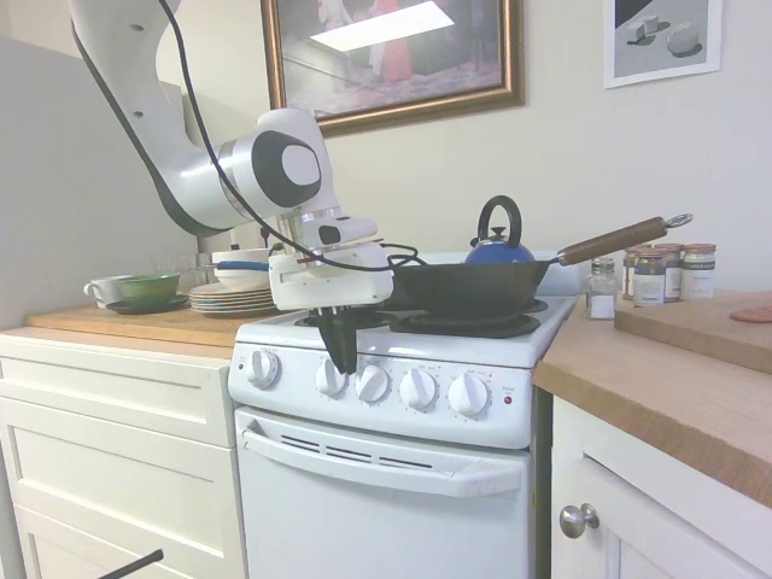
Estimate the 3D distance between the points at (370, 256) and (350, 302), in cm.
6.8
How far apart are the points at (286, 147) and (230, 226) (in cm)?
11.6
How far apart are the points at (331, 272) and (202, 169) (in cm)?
19.4
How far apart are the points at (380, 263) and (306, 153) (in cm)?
15.5
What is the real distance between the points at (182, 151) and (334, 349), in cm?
31.0
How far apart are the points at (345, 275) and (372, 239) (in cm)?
5.7
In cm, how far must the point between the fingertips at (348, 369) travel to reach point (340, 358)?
2.3
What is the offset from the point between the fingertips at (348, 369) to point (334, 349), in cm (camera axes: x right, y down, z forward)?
-1.7, -3.0, -1.1
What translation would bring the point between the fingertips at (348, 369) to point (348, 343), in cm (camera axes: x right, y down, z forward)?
0.1, -3.9, -1.9
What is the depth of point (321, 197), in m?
0.598
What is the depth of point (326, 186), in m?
0.607
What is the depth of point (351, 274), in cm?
59.4
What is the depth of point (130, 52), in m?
0.450
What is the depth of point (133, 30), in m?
0.429
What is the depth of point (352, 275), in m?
0.594
